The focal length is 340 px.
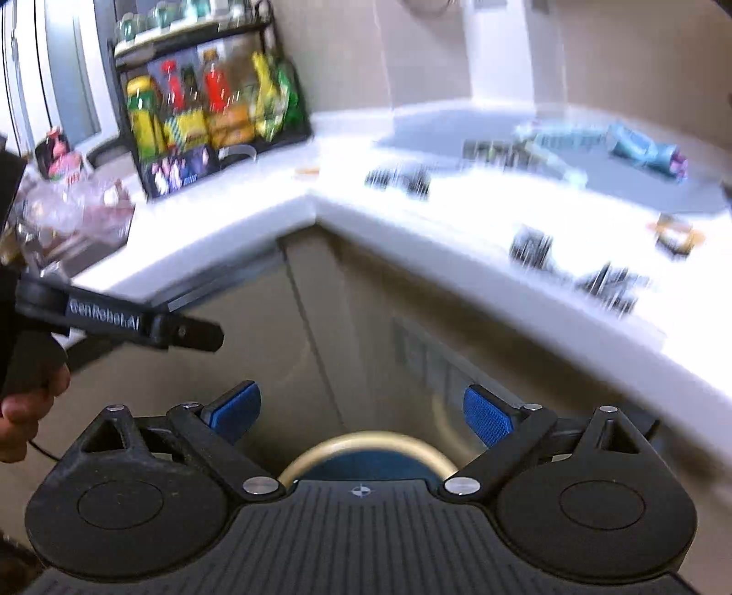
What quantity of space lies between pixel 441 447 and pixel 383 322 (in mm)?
208

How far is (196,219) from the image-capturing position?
395 mm

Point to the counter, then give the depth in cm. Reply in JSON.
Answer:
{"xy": [458, 215], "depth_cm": 23.3}

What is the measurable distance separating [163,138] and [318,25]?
403 millimetres

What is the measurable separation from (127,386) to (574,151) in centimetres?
67.5

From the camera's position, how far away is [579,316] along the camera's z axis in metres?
0.15

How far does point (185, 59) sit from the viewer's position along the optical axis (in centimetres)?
57.9

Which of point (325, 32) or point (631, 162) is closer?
point (631, 162)

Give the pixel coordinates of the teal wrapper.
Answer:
(645,151)

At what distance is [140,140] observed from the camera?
0.54m

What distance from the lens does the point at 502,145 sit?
401 mm

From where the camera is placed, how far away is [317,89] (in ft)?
2.17

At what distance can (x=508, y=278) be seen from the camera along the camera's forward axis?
0.620ft

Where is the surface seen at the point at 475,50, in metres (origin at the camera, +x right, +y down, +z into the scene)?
(0.225, -0.514, 0.528)

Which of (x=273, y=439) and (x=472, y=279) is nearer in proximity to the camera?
(x=472, y=279)

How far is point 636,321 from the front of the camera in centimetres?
12.8

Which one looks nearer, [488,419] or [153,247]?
[488,419]

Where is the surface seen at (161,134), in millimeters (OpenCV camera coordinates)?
(-429, -361, 570)

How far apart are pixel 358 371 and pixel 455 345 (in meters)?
0.29
